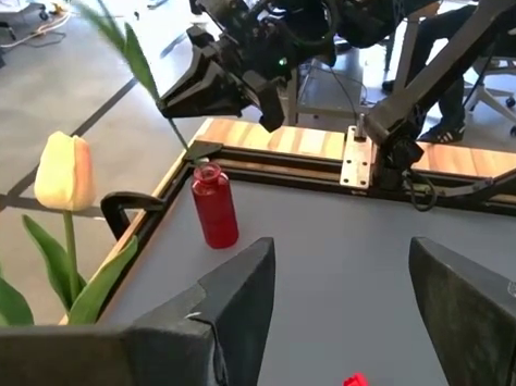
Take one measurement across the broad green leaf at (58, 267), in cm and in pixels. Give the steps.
Physical span ≈ 6.2 cm
Edges: (26, 215), (76, 297)
Apparent span = √((76 − 26)² + (297 − 215)²) = 96 px
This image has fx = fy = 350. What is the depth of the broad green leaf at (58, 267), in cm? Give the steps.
Depth = focal length × physical span ÷ apparent span = 350 × 6.2 ÷ 96 = 22.6 cm
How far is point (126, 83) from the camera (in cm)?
263.7
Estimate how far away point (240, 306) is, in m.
0.070
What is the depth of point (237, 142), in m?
0.724
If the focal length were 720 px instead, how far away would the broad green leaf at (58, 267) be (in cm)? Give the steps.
Depth = focal length × physical span ÷ apparent span = 720 × 6.2 ÷ 96 = 46.5 cm
